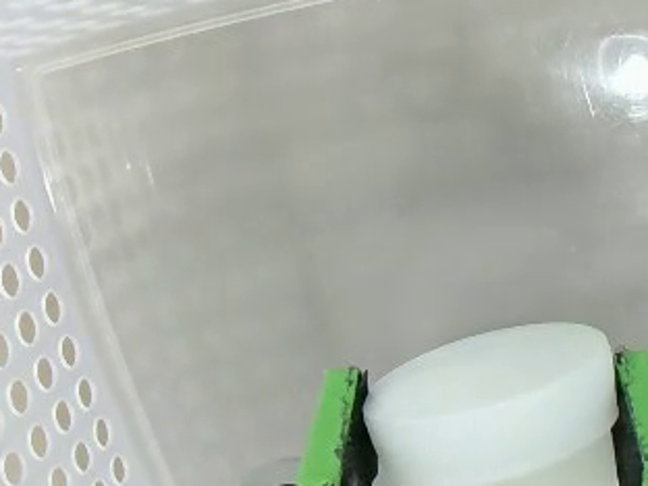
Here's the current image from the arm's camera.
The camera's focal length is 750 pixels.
distance camera to pixel (586, 241):
16 cm
depth to pixel (462, 217):
17 cm
3D distance between pixel (597, 185) and pixel (94, 244):
12 cm
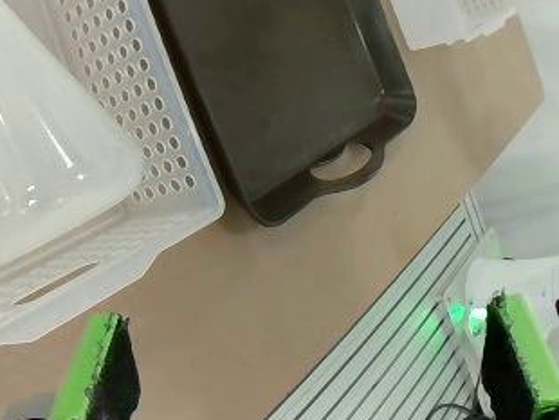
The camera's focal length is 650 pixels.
distance camera to pixel (141, 119):
37 cm
depth to pixel (26, 258):
35 cm
3D distance between pixel (60, 319) and pixel (85, 247):
9 cm
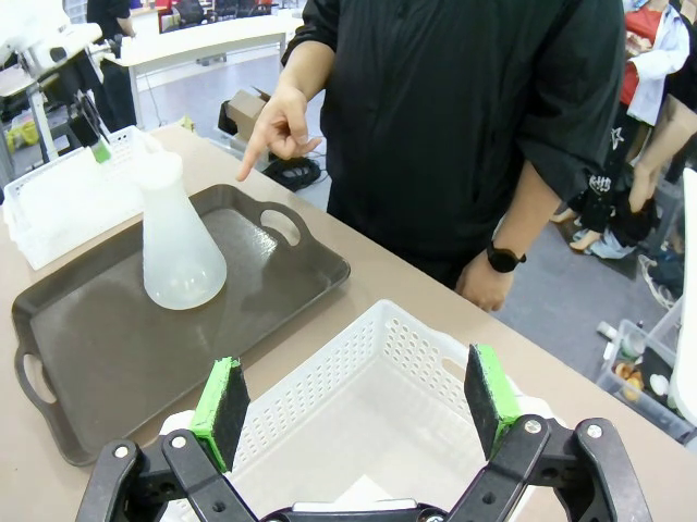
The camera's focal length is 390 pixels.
distance camera to pixel (130, 481):
8 cm
depth to pixel (309, 348):
43 cm
3D distance between pixel (288, 291) and pixel (309, 348):
9 cm
